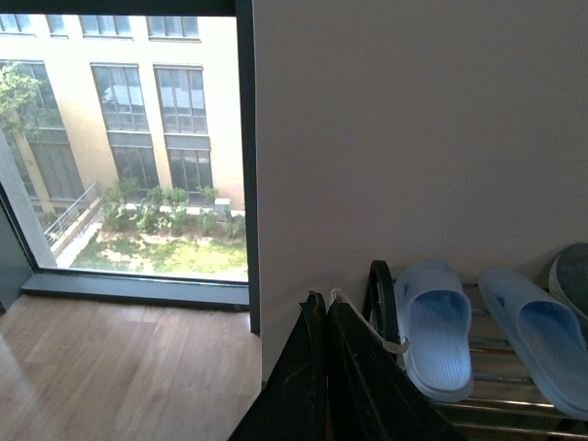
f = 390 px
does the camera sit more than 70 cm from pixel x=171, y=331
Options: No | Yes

Yes

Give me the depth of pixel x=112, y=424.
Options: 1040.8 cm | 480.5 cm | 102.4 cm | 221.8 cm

102.4 cm

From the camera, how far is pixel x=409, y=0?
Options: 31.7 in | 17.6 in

17.6 in

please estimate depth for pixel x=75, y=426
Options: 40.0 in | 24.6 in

40.0 in

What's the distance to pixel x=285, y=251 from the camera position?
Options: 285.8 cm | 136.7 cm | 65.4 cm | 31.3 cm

65.4 cm

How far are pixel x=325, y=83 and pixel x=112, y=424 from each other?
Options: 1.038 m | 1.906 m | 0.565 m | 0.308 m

1.038 m

